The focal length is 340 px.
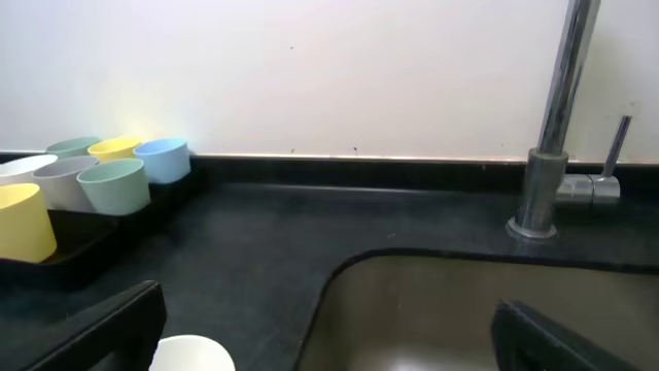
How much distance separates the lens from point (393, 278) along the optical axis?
346 millimetres

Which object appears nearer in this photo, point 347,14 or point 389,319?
point 389,319

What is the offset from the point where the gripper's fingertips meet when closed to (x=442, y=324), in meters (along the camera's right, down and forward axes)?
(0.099, 0.083, 0.194)

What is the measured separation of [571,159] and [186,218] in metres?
0.53

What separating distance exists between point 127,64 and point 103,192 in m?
0.23

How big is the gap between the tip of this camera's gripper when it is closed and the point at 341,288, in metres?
0.25

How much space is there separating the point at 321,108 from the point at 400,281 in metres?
0.27

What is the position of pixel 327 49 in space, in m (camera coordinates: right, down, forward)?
(0.000, -0.184, 0.446)

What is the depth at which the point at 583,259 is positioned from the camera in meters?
0.34

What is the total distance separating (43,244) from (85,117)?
0.28m

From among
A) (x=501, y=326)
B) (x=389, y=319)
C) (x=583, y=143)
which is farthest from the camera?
(x=583, y=143)

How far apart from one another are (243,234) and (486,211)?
310 mm

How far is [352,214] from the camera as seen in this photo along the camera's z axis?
44.7 cm

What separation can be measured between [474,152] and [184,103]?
0.44 meters

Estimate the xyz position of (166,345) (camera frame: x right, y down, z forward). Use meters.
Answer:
(-0.128, 0.124, 0.265)

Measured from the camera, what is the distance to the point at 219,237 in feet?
1.39

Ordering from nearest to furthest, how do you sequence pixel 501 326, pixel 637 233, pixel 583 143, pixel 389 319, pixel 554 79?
pixel 501 326 < pixel 389 319 < pixel 554 79 < pixel 637 233 < pixel 583 143

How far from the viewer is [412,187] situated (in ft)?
1.60

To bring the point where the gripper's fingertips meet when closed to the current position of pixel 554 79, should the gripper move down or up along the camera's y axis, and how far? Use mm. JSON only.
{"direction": "up", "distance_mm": 141}

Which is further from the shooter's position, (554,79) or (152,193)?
(152,193)

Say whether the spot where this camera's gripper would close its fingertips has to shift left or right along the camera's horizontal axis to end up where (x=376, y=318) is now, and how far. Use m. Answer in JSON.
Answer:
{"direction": "right", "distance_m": 0.043}

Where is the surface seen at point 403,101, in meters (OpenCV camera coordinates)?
(0.101, -0.118, 0.454)

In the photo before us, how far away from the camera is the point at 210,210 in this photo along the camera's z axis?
1.599 feet

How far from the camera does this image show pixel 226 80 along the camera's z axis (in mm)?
496

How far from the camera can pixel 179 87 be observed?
51.8 centimetres

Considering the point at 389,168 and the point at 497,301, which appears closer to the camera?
the point at 497,301

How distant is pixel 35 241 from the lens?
0.39 meters
